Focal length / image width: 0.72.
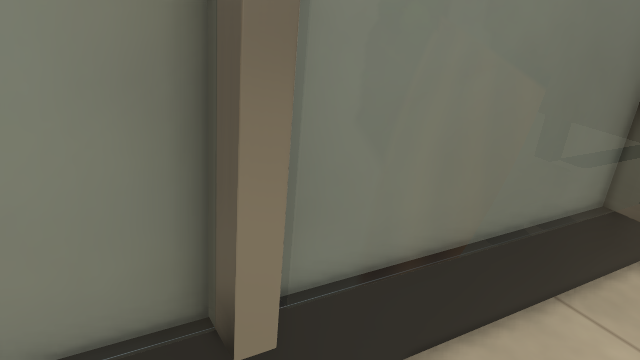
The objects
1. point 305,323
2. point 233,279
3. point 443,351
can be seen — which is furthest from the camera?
point 443,351

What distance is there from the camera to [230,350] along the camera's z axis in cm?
48.9

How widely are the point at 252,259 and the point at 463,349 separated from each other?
512 mm

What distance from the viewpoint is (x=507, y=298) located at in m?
0.863

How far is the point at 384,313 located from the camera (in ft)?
2.254

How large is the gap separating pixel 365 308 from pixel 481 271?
0.788 ft

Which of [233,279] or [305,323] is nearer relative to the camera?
[233,279]

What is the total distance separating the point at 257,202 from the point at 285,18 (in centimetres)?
16.1

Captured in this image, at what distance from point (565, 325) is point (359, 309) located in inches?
18.73

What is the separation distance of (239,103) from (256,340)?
0.836 feet

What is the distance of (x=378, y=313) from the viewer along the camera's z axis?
680mm

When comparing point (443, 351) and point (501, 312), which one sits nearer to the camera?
point (443, 351)

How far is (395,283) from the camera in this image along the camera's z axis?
0.674 m

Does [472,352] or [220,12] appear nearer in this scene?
[220,12]

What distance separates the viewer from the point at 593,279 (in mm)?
1033

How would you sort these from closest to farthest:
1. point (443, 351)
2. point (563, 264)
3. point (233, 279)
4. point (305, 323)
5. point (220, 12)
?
point (220, 12) → point (233, 279) → point (305, 323) → point (443, 351) → point (563, 264)

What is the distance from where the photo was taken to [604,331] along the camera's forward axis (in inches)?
34.47

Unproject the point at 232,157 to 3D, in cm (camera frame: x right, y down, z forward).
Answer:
(-7.7, -2.0, 41.1)

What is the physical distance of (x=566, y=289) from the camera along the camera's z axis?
3.216 ft

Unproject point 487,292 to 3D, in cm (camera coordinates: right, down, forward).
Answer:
(29.3, 19.6, 81.7)

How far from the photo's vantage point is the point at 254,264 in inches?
17.75

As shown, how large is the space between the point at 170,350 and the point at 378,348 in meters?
0.330

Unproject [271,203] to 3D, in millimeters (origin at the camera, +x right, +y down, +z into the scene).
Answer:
(-45, 22, 434)
